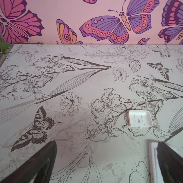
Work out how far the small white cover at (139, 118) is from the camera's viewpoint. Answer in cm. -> 25.3 centimetres.
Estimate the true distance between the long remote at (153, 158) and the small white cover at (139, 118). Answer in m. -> 0.081 metres.
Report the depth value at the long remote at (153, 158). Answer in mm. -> 194 millimetres.
